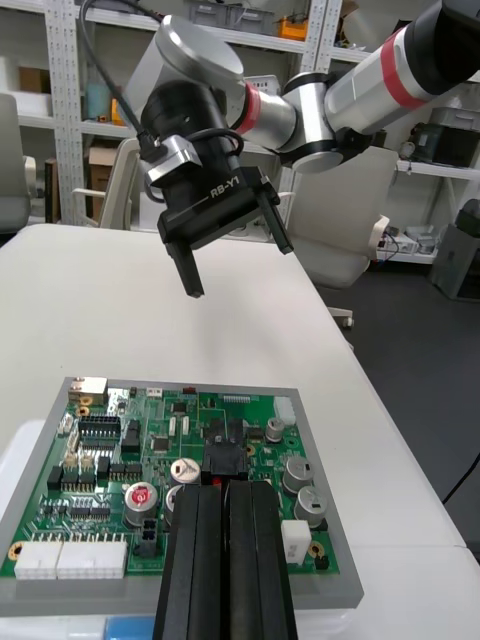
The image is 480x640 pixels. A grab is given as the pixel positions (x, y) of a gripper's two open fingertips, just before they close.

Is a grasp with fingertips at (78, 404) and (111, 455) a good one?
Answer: No

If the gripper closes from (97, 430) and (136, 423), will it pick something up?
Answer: No

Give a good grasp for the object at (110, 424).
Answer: [[94, 441], [106, 413]]

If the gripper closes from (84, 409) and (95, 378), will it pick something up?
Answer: Yes

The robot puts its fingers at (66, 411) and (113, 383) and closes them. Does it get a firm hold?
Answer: Yes

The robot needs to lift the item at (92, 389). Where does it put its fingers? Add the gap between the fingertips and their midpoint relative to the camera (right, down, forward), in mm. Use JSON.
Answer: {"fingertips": [[54, 396], [122, 388]], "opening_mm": 49, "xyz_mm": [-111, 56, 296]}

